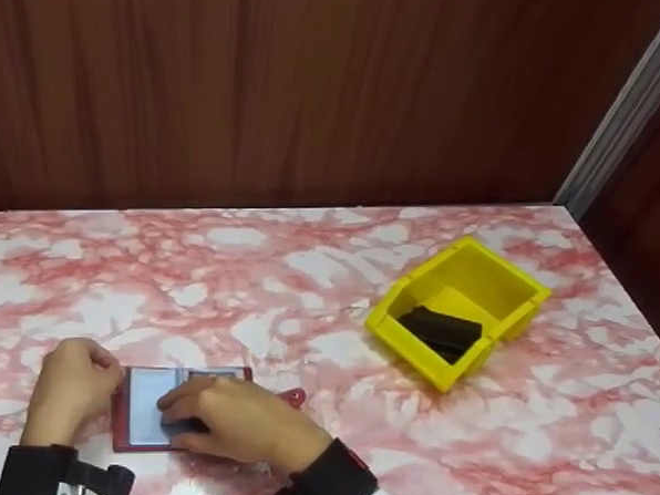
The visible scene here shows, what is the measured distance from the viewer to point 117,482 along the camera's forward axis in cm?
46.8

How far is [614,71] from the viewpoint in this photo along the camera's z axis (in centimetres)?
92.3

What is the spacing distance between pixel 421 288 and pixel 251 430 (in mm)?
363

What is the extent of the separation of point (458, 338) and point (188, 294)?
1.154ft

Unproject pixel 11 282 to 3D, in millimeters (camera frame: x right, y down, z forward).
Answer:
(-410, 42, 695)

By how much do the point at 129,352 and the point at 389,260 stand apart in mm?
394

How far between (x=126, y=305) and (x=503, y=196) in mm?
646

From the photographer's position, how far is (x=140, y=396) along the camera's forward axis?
60.7cm

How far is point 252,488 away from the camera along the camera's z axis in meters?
0.577

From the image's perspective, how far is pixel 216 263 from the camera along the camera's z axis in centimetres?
79.2

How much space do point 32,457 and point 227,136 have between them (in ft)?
1.729

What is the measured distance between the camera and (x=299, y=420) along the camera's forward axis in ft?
1.722

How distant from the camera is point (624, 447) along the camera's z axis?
2.338ft

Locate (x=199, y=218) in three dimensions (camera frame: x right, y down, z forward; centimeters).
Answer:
(-19.2, -4.5, 85.3)

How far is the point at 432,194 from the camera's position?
1.004 m

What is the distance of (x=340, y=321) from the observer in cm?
76.2

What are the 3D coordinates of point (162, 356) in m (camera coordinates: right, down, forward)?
(-0.195, 0.128, 0.659)

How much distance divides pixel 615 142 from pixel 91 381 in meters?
0.829
